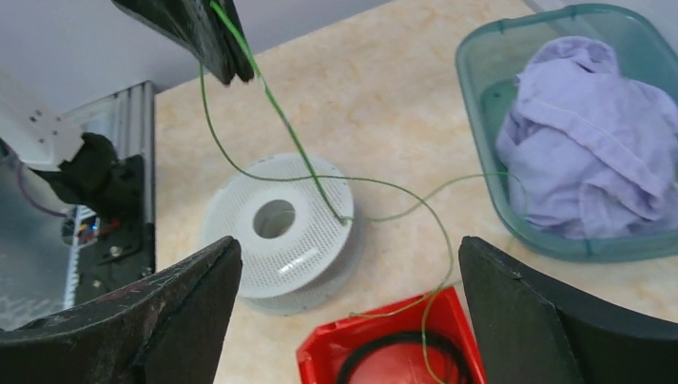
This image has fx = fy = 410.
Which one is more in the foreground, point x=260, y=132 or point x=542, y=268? point x=542, y=268
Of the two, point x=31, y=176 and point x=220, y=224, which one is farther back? point x=31, y=176
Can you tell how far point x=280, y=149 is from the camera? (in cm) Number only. 66.1
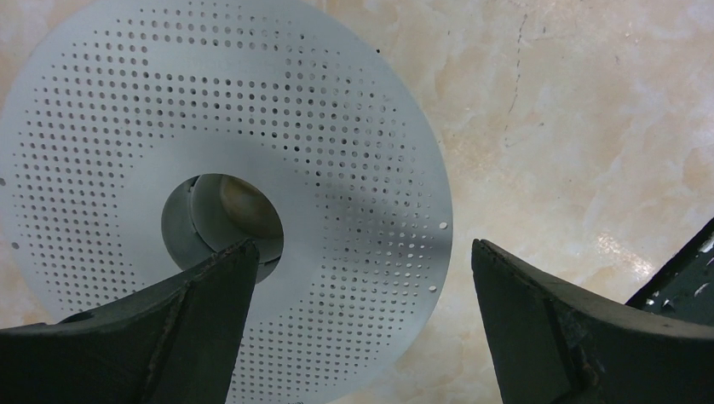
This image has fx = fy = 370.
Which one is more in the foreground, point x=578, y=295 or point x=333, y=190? point x=578, y=295
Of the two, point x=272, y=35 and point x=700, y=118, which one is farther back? point x=700, y=118
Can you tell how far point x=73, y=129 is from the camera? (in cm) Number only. 14.9
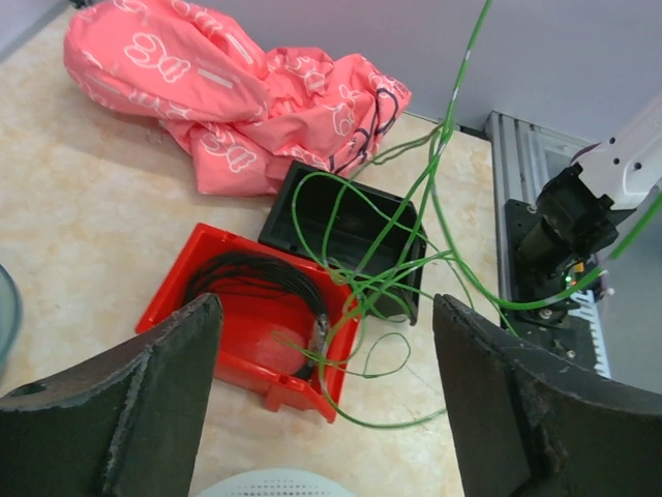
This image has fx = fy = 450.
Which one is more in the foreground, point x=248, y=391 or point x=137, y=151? point x=248, y=391
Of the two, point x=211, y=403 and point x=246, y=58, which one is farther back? point x=246, y=58
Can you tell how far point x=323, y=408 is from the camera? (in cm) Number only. 37.6
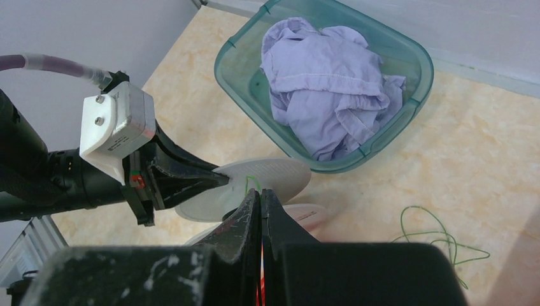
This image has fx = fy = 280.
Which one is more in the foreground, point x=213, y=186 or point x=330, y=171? point x=213, y=186
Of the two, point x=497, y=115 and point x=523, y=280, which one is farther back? point x=497, y=115
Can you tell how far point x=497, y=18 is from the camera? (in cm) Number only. 36.8
